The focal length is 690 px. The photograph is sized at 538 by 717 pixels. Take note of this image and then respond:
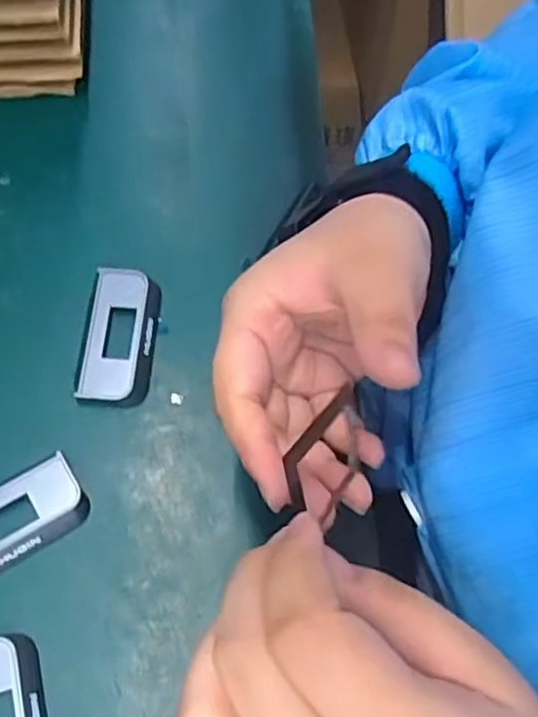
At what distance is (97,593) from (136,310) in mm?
143

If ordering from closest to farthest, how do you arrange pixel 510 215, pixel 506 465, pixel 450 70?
pixel 506 465 → pixel 510 215 → pixel 450 70

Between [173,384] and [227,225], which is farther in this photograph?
[227,225]

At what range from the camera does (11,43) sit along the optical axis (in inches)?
15.58

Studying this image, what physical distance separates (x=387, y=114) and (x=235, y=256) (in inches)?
4.36

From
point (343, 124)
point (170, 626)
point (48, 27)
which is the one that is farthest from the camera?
point (343, 124)

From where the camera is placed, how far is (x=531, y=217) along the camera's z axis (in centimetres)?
26.1

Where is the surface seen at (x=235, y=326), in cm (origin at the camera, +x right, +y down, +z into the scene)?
(-1.3, -1.2, 26.9)

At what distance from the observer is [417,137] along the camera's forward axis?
12.62 inches

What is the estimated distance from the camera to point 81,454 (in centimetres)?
33.6

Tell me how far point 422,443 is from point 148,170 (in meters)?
0.249

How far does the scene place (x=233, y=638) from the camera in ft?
0.578

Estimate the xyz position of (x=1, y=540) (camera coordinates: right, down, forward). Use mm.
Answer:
(-122, 83, 309)

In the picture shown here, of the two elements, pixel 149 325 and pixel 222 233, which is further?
pixel 222 233

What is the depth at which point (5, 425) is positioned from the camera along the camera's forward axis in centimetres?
34.0

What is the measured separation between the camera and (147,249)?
1.272 feet

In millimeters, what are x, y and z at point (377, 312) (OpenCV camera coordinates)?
(37, -15, 234)

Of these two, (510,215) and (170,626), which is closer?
(510,215)

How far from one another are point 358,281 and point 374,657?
0.129m

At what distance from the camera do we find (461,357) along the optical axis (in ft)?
0.882

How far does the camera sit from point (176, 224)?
0.400 meters

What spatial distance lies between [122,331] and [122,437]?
0.185ft

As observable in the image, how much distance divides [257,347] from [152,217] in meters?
0.171
